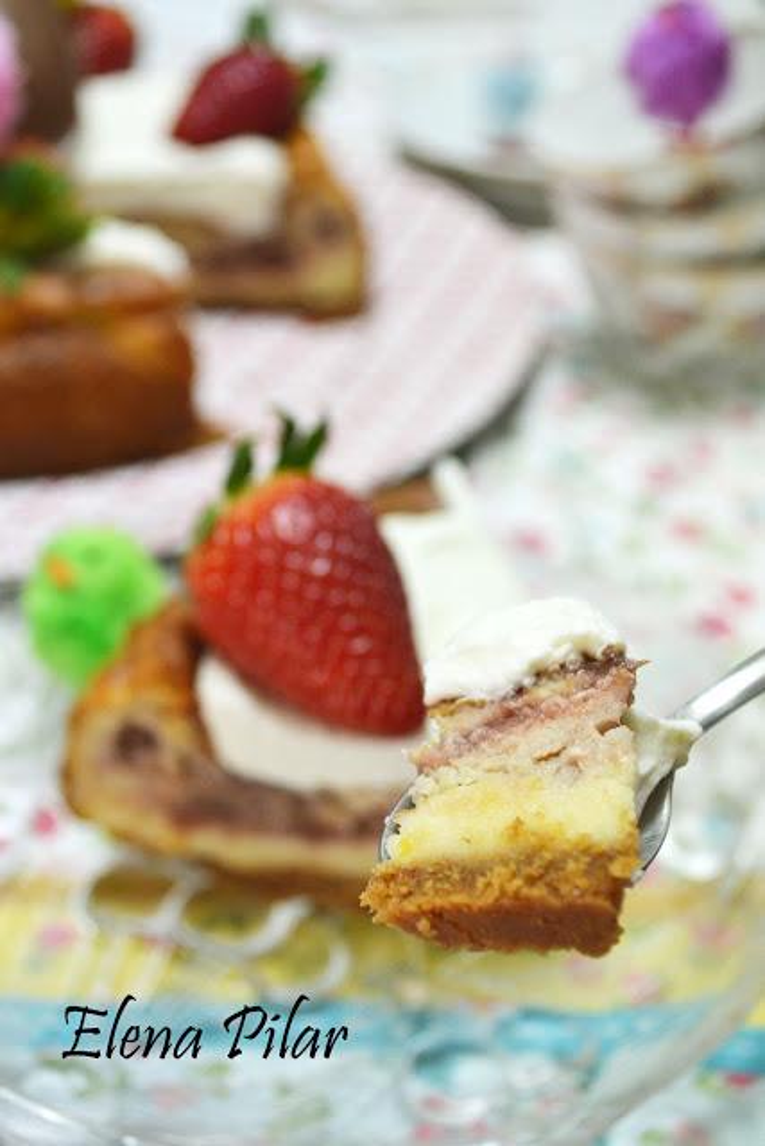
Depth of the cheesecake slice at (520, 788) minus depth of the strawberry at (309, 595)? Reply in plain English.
Depth difference is -0.090 metres.
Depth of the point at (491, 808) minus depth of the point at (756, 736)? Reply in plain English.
Depth difference is -0.113 metres.
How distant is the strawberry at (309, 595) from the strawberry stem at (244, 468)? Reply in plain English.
Around 0.025 metres.
